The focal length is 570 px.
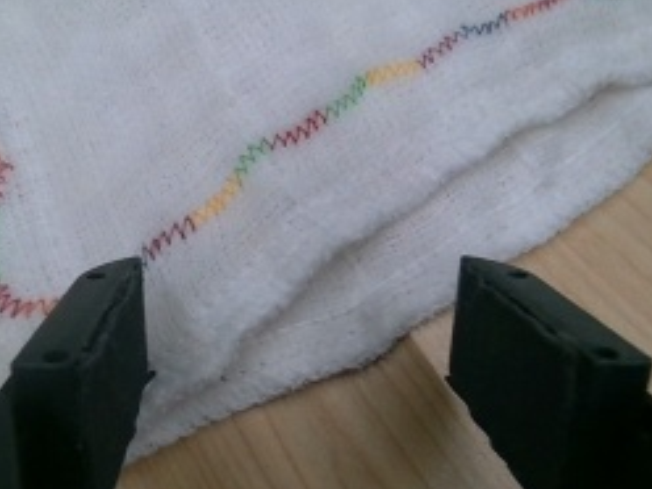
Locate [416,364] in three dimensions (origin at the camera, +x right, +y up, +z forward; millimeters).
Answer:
(17, -24, 116)

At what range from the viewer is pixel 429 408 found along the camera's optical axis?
112 mm

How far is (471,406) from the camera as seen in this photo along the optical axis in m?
0.089

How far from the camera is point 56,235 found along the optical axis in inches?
4.54

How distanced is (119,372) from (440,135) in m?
0.093

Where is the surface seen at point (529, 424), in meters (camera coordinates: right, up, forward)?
(0.025, -0.023, 0.075)

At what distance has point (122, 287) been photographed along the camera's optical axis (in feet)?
0.264

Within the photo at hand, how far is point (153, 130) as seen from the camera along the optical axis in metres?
0.130

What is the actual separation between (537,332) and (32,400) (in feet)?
0.197

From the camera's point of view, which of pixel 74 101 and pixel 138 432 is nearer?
pixel 138 432

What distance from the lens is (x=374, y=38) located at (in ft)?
0.473

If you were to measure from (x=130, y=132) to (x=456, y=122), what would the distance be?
0.250 ft

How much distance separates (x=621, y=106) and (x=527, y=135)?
27 millimetres

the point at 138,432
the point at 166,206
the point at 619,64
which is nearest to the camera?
the point at 138,432

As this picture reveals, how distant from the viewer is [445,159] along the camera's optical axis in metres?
0.135

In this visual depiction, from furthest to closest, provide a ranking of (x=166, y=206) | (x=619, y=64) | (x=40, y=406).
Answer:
1. (x=619, y=64)
2. (x=166, y=206)
3. (x=40, y=406)

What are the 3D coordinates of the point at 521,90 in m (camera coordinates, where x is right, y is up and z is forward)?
(0.046, 0.037, 0.145)

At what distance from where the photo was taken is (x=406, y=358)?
0.116 meters

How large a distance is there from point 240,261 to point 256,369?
0.023 m

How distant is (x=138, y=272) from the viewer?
0.282ft

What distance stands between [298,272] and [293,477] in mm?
39

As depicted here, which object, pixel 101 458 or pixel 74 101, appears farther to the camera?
pixel 74 101

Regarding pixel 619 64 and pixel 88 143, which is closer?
pixel 88 143
